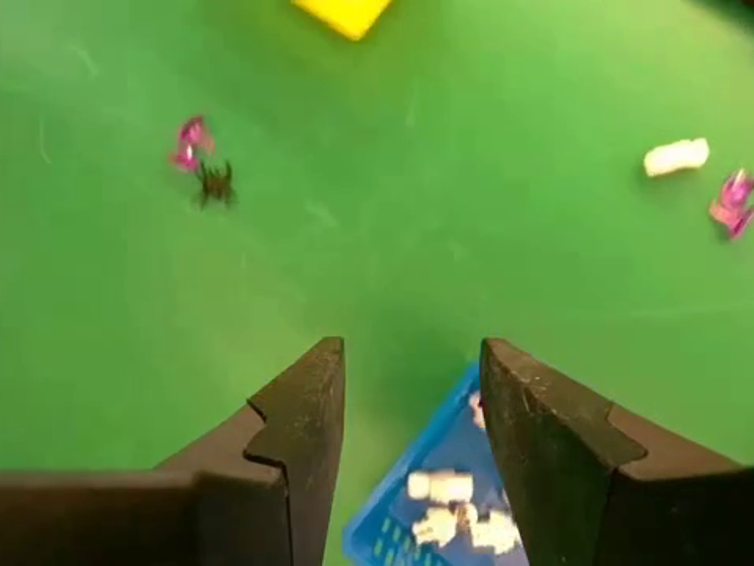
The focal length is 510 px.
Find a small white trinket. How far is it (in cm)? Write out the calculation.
Pixel: (680, 156)
Opposite edges: (645, 163), (708, 150)
Size in the image = √((708 - 645)² + (163 - 150)²) = 64 px
Actual size ≈ 3.7 cm
Distance from the camera = focal length · actual size / size in the image = 510 · 3.7 / 64 = 29.5 cm
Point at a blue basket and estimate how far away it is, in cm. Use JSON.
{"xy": [450, 447], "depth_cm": 28.5}
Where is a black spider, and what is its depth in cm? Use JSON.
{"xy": [215, 180], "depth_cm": 32.3}
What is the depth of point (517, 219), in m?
0.304
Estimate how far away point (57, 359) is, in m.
0.316
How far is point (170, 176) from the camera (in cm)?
32.6
